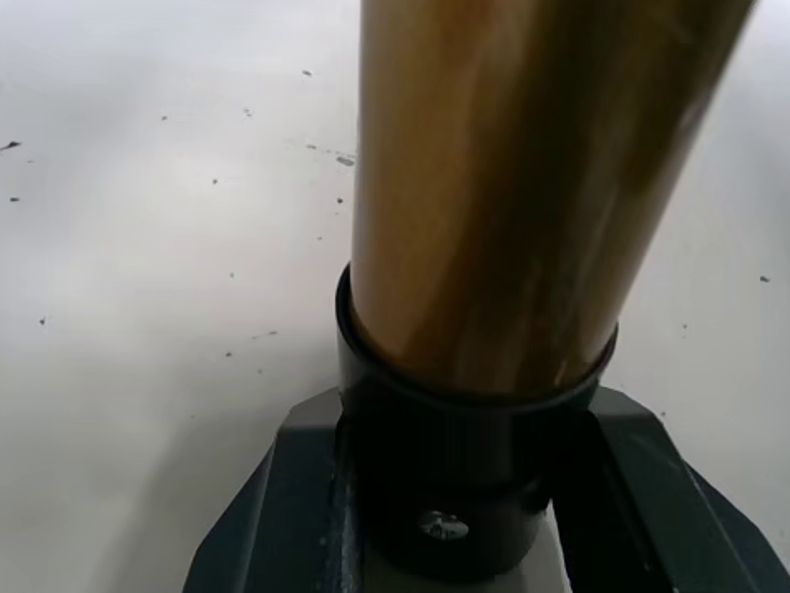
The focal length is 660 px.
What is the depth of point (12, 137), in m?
0.15
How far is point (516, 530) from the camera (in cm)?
8.2
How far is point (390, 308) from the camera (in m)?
0.06
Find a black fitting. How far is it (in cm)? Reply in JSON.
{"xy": [452, 467], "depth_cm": 7.1}
